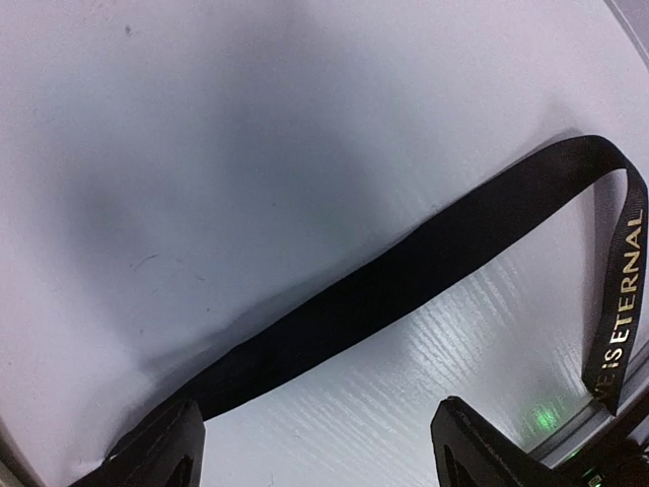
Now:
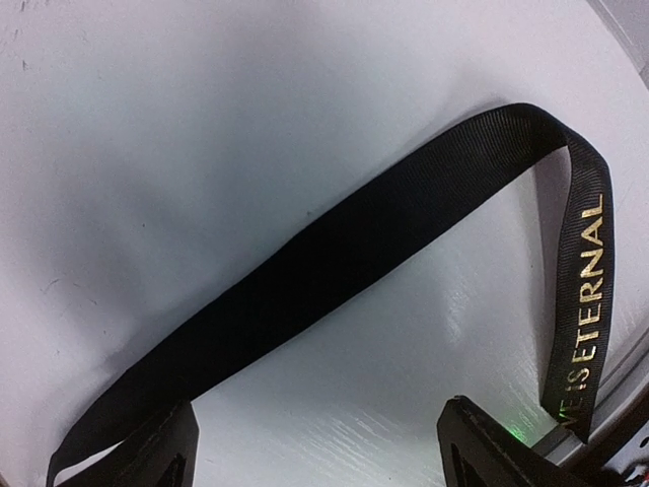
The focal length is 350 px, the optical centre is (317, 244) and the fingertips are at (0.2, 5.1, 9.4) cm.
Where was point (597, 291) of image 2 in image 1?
[633, 284]
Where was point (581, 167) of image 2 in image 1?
[630, 187]
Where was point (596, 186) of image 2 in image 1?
[639, 202]
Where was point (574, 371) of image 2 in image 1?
[610, 351]
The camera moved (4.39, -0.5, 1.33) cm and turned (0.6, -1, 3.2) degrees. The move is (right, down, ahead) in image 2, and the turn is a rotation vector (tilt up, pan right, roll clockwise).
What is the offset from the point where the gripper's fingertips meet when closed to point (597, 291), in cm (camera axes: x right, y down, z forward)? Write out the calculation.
Match in image 1: (633, 284)
Lens distortion: too large to triangulate
Depth by eye ≈ 9.2 cm
Right of the camera ≈ 9.6 cm
Down from the camera ≈ 1.6 cm
From the fingertips = (right, down, depth) - fingertips = (9.6, 1.6, 9.2) - (0.2, 5.1, 9.4) = (9.4, -3.5, -0.2) cm
Would the fingertips close on that exact spot? no
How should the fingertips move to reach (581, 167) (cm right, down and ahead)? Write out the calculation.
Match in image 1: (630, 187)
Lens distortion: too large to triangulate
Depth by eye ≈ 8.8 cm
Right of the camera ≈ 8.4 cm
Down from the camera ≈ -2.4 cm
From the fingertips = (right, down, depth) - fingertips = (8.4, -2.4, 8.8) - (0.2, 5.1, 9.4) = (8.2, -7.5, -0.6) cm
Would the fingertips close on that exact spot? no
